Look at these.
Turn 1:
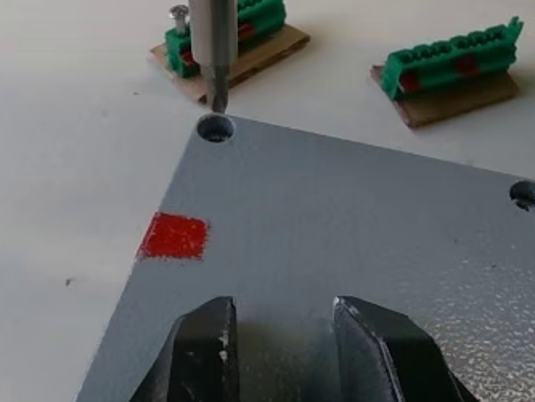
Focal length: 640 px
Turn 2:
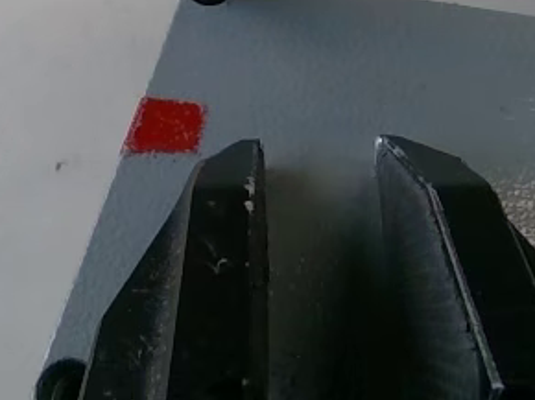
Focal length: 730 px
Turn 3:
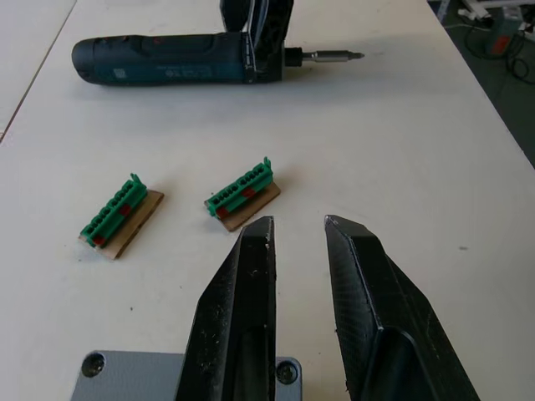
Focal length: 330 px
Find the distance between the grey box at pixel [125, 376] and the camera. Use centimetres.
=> 11.2 centimeters
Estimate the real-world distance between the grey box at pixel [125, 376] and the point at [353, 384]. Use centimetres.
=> 8.1 centimeters
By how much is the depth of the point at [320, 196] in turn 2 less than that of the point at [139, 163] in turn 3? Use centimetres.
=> 13.2 centimeters
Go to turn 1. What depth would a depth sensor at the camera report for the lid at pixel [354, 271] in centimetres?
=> 11.0 centimeters
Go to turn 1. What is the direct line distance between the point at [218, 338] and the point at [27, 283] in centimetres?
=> 10.5 centimeters
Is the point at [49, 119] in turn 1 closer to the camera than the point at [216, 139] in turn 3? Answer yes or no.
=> yes
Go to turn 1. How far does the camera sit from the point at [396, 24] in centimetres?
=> 24.9 centimeters
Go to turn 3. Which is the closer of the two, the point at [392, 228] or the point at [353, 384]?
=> the point at [353, 384]
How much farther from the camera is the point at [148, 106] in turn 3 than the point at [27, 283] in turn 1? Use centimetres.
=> 10.1 centimeters
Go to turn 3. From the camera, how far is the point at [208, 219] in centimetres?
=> 20.7 centimeters
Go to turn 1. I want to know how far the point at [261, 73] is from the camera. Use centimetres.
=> 22.9 centimeters
